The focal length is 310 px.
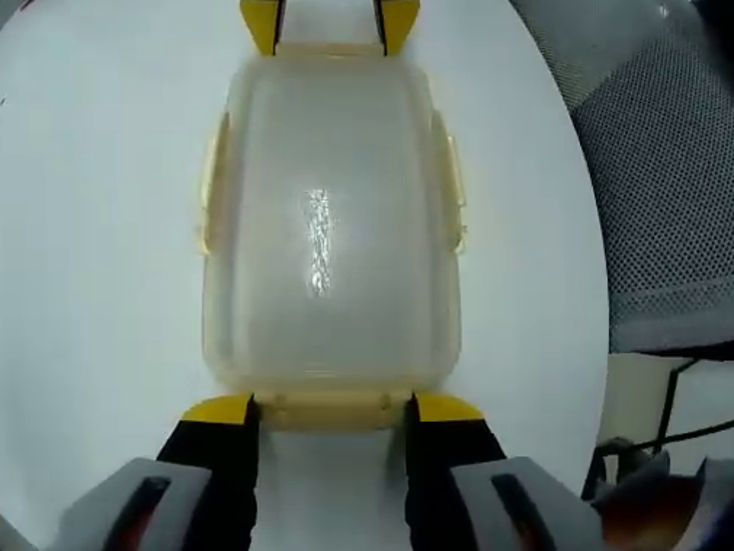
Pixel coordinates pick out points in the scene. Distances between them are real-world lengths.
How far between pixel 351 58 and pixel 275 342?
0.160 m

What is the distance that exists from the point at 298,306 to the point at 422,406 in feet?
0.207

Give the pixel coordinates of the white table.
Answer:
[47, 233]

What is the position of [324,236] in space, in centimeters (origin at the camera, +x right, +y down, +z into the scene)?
(-1.8, -1.7, 13.2)

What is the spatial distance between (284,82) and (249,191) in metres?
0.070

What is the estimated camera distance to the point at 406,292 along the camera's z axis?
13.1 centimetres

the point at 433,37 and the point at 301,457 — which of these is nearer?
the point at 301,457

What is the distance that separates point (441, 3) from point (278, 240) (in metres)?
0.237

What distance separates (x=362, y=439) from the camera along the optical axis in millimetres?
125

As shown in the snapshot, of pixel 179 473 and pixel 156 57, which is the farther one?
pixel 156 57

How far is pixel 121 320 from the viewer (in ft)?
0.390

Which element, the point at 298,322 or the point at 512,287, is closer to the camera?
the point at 298,322

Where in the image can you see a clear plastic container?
(323, 218)

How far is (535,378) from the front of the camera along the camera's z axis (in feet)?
0.454

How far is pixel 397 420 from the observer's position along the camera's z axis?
0.115 m

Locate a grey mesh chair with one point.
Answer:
(672, 160)

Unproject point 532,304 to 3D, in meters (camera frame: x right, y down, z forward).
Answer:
(0.086, 0.016, 0.144)

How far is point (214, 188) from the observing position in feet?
0.413

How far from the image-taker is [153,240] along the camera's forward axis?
0.126 metres

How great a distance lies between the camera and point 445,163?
144mm
